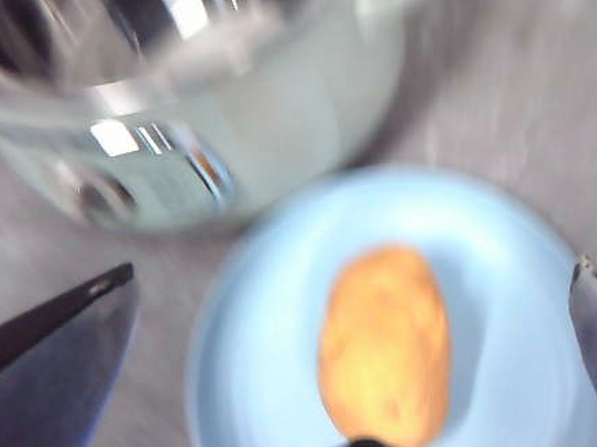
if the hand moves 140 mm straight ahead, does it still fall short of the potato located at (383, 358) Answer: No
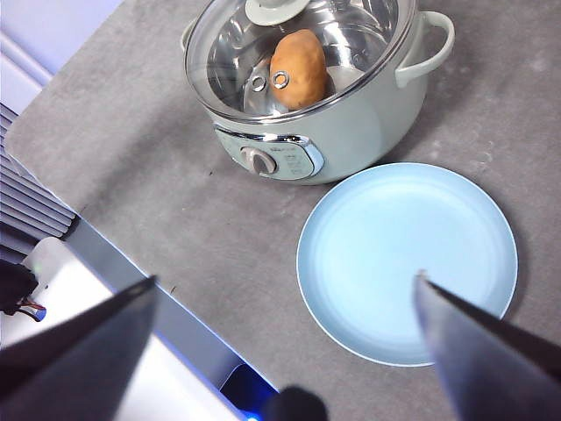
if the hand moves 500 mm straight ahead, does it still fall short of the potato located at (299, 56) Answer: No
